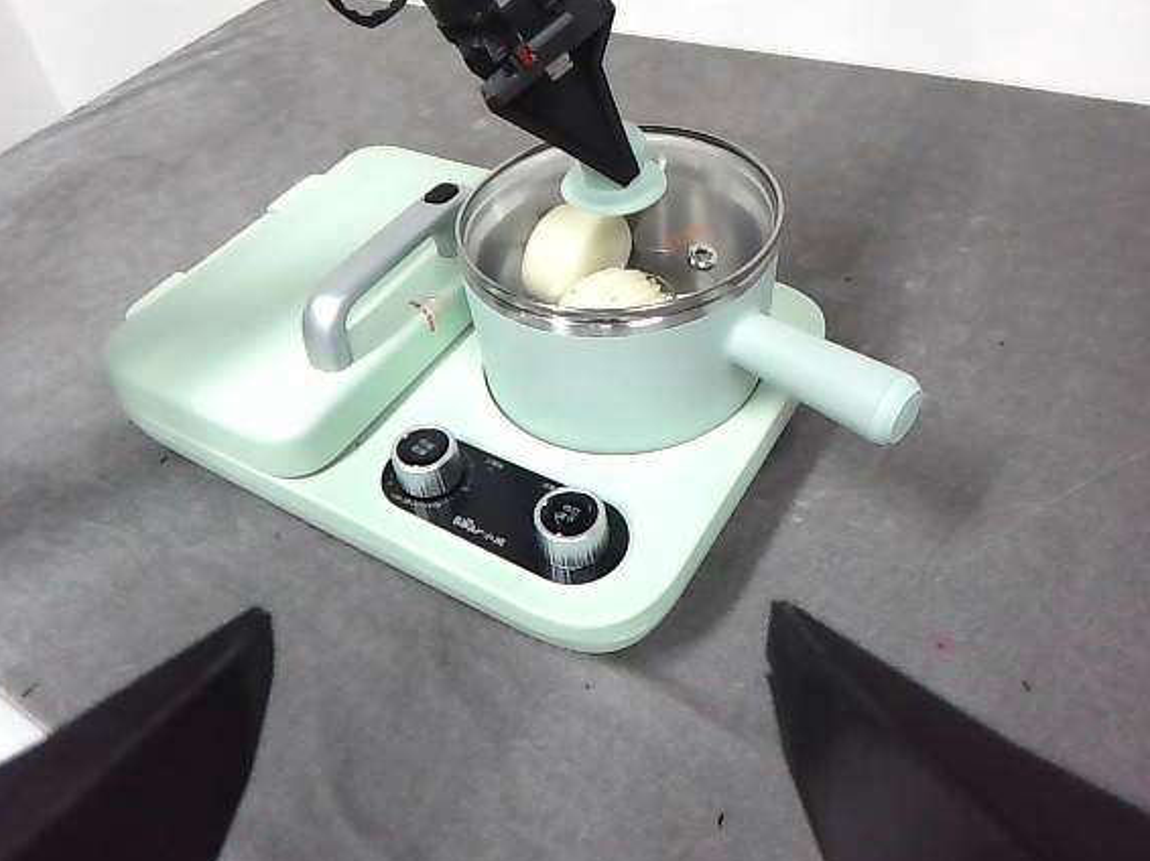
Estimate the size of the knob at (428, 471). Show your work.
True span ≈ 3.6 cm
Endpoints: (428, 427), (428, 498)
Span in pixels = 498 − 427 = 71 px
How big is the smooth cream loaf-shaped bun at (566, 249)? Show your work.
True span ≈ 5.8 cm
Endpoints: (522, 273), (622, 219)
Span in pixels = √((622 − 522)² + (273 − 219)²) = 114 px
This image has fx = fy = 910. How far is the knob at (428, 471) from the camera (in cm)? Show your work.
Distance = focal length × true span / span in pixels = 910 × 3.6 / 71 = 46.1 cm
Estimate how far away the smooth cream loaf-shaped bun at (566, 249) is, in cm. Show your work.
Distance = focal length × true span / span in pixels = 910 × 5.8 / 114 = 46.3 cm
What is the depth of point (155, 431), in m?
0.527
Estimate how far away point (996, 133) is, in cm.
70.2
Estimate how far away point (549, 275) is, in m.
0.465
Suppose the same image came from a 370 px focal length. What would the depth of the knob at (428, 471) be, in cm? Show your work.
Distance = focal length × true span / span in pixels = 370 × 3.6 / 71 = 18.8 cm
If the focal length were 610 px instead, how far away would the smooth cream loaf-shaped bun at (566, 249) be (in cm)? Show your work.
Distance = focal length × true span / span in pixels = 610 × 5.8 / 114 = 31.0 cm
